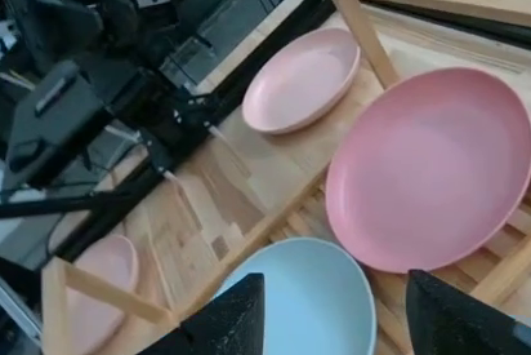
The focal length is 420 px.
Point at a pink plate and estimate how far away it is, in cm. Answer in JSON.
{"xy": [433, 160], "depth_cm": 38.4}
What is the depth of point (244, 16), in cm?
303.4
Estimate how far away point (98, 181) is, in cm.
84.5
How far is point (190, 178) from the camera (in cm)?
67.2
